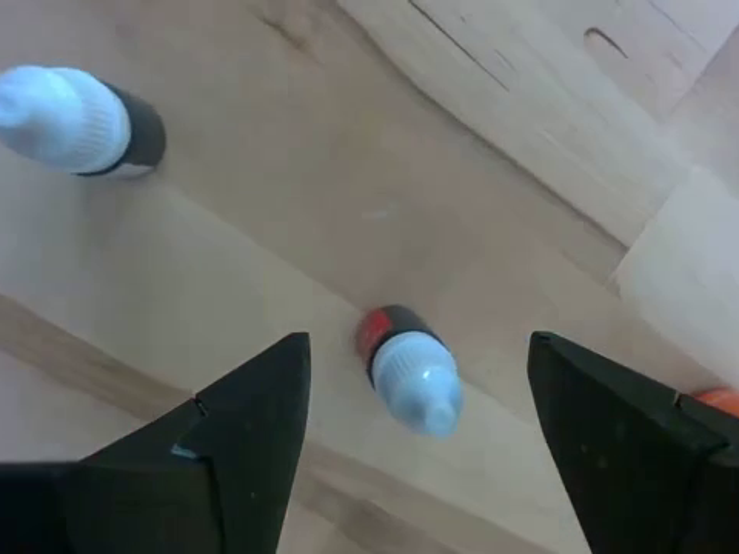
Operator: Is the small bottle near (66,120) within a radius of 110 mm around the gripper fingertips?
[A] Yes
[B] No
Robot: A
